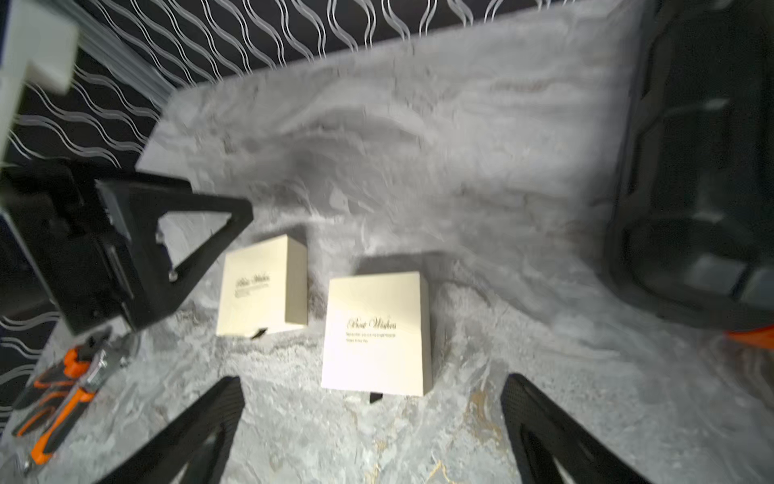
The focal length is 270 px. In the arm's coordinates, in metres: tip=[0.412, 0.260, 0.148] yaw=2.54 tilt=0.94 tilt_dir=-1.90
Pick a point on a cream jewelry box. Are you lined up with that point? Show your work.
Cream jewelry box: pixel (377, 321)
Going straight down, the gripper lands at: (435, 380)
Offset right in the picture ≈ -0.039 m
Offset up in the picture ≈ 0.039 m
Picture right, in the arm's axes = (cos(yaw), sin(yaw)) = (cos(2.54), sin(2.54)) = (-0.824, 0.566)
Picture up, in the arm's axes = (-sin(yaw), cos(yaw)) = (-0.566, -0.824)
Move = offset right * picture right + offset up * picture up = -0.039 * (-0.824, 0.566) + 0.039 * (-0.566, -0.824) = (0.010, -0.054) m
Target = tip + move = (0.412, 0.260) + (0.010, -0.054) = (0.422, 0.206) m
Distance to move = sqrt(0.010^2 + (-0.054)^2) = 0.055 m
Lined up (within 0.02 m)? 0.055 >= 0.02, so no
